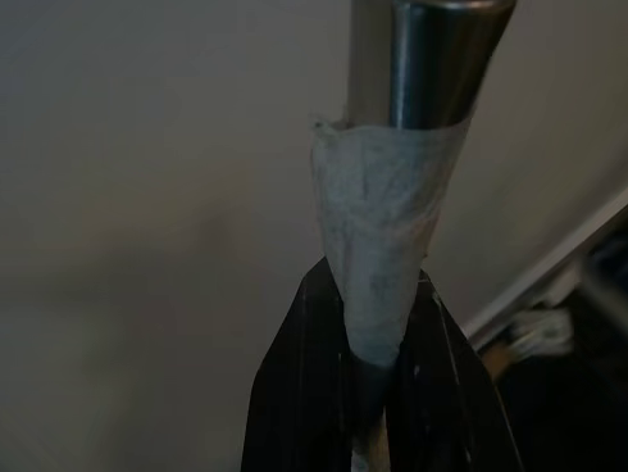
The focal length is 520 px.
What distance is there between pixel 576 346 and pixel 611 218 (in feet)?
0.59

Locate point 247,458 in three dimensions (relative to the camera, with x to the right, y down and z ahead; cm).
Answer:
(-0.8, 2.8, 6.6)

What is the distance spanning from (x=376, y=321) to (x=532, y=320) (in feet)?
2.36

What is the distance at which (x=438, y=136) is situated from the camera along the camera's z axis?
0.06 metres

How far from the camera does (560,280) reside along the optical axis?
0.71 metres

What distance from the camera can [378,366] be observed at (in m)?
0.07

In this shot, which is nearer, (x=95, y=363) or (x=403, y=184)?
(x=403, y=184)

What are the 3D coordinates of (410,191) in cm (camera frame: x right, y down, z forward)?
(1.1, -0.5, 6.0)

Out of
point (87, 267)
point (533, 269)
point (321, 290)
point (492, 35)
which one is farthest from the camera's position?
point (533, 269)

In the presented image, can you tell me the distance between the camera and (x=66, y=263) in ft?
0.74

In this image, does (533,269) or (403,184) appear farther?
(533,269)

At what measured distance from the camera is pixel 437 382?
0.07 m

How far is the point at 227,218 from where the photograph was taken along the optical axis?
25.7 centimetres

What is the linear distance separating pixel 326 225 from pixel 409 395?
26 mm

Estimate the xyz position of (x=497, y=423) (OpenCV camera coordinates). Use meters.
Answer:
(0.024, 0.024, 0.067)

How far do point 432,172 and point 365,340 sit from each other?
0.086 feet

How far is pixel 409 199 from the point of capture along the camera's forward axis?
6.1 cm

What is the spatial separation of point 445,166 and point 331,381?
32 mm

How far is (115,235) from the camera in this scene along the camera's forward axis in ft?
0.76

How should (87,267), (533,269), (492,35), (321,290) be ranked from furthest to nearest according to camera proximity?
(533,269) → (87,267) → (321,290) → (492,35)

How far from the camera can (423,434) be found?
6.6 centimetres
